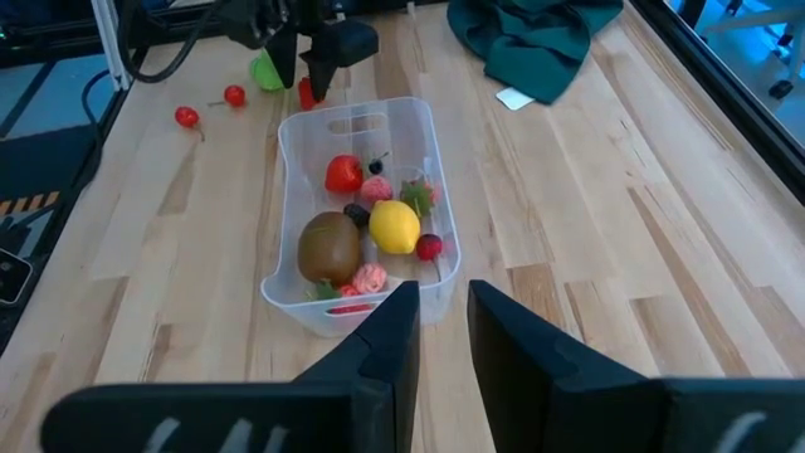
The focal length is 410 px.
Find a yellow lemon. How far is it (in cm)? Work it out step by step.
Pixel: (393, 220)
Opposite edges: (394, 200), (394, 253)
Apparent size = 253 − 200 = 53 px
Actual size ≈ 4.6 cm
Depth = focal length × actual size / apparent size = 410 × 4.6 / 53 = 35.6 cm
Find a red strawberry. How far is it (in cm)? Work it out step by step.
Pixel: (345, 171)
Opposite edges: (344, 155), (344, 193)
Apparent size = 193 − 155 = 38 px
Actual size ≈ 3.8 cm
Depth = focal length × actual size / apparent size = 410 × 3.8 / 38 = 41.0 cm
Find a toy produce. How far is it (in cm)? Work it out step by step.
Pixel: (328, 251)
Opposite edges: (325, 280), (333, 212)
Apparent size = √((333 − 325)² + (280 − 212)²) = 68 px
Actual size ≈ 5.7 cm
Depth = focal length × actual size / apparent size = 410 × 5.7 / 68 = 34.4 cm
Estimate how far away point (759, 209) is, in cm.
37.7
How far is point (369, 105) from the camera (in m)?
0.386
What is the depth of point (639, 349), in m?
0.314
